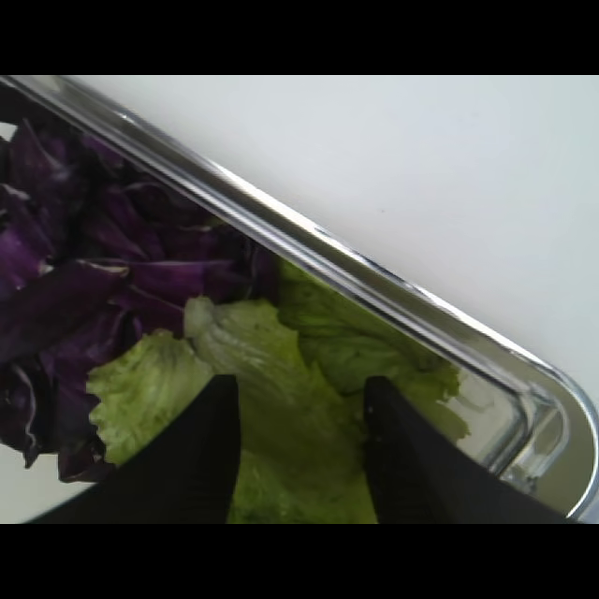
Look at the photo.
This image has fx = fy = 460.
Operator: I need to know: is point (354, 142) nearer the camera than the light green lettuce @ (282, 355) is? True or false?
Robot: False.
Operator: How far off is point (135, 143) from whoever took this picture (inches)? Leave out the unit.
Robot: 4.9
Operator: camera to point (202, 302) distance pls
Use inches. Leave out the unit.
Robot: 5.2
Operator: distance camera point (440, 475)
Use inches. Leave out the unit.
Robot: 2.9
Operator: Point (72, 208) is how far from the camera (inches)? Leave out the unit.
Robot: 5.1
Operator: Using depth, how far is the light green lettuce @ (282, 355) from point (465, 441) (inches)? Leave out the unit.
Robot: 2.1
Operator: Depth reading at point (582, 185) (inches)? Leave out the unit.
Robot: 5.6
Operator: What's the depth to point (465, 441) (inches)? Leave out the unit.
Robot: 4.9
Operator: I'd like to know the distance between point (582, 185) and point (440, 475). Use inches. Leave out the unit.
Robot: 4.5
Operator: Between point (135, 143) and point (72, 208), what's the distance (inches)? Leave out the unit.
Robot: 1.1
